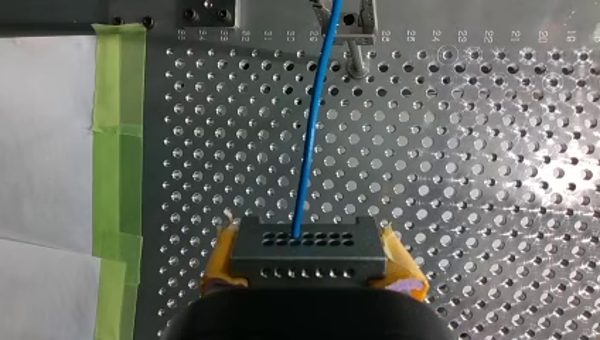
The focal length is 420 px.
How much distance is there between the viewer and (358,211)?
14.36 inches

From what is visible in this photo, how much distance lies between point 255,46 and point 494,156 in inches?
8.67

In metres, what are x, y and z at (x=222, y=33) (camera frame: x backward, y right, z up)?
(-0.376, -0.070, 0.131)

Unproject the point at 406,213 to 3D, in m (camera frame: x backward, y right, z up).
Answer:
(-0.358, 0.088, -0.026)

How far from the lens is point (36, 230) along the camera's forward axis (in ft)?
1.387

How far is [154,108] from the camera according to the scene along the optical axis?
0.391 metres

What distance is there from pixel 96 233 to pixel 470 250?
34.0cm

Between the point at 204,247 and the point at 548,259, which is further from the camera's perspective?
the point at 204,247

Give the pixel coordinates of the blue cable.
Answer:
(312, 128)

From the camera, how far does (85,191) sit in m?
0.409

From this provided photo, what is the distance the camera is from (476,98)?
343 millimetres

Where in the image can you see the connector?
(309, 245)

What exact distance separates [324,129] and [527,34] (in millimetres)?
174

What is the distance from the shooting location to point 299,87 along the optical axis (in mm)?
367

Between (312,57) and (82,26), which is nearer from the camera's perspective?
(312,57)

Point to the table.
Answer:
[460,176]

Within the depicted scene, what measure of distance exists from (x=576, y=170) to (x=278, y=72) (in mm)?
253

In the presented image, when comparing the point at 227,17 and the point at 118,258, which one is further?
the point at 118,258

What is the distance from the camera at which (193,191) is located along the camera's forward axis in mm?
390

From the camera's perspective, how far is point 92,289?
1.360 ft
